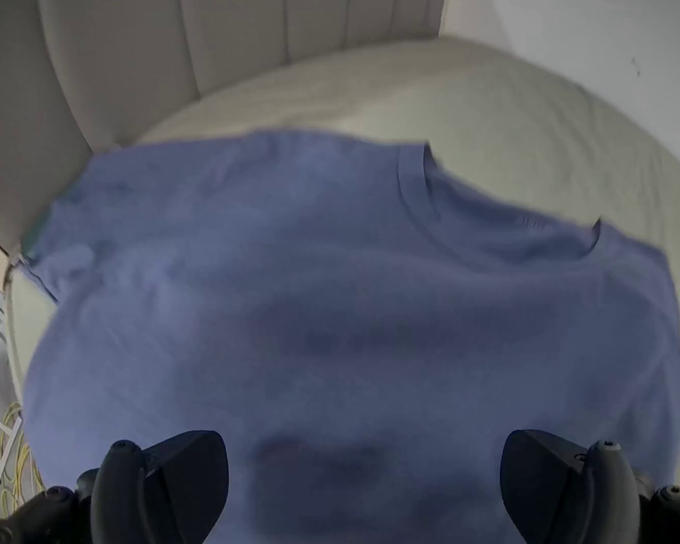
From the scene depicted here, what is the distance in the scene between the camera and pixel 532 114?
0.308m

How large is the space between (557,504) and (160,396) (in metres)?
0.163

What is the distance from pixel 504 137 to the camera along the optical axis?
0.255 metres

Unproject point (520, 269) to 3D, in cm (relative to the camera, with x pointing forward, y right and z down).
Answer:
(15.7, 11.1, -0.4)

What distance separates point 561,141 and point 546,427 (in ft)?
1.124

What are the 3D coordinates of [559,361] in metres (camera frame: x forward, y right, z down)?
(0.122, 0.119, 0.046)

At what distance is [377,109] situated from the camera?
10.96 inches

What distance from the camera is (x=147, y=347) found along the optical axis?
0.131 m

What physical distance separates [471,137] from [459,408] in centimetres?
25.0

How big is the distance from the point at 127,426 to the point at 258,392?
7.5 centimetres

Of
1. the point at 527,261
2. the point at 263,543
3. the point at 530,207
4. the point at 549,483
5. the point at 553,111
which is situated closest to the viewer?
the point at 549,483

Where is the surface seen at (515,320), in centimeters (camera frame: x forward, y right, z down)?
(13.7, 9.6, 2.5)

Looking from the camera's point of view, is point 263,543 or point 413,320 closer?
point 263,543

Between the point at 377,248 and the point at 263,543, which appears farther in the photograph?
the point at 377,248

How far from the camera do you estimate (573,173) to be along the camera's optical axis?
22.8 centimetres

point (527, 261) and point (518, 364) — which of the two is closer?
point (518, 364)

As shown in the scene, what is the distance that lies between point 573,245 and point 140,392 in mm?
293

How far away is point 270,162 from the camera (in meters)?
0.220

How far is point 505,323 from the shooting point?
136 mm

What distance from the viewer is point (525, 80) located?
16.72 inches

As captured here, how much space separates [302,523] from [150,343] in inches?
4.57

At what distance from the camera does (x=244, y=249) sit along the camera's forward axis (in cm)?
16.7

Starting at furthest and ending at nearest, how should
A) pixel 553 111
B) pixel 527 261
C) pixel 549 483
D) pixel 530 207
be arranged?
1. pixel 553 111
2. pixel 530 207
3. pixel 527 261
4. pixel 549 483
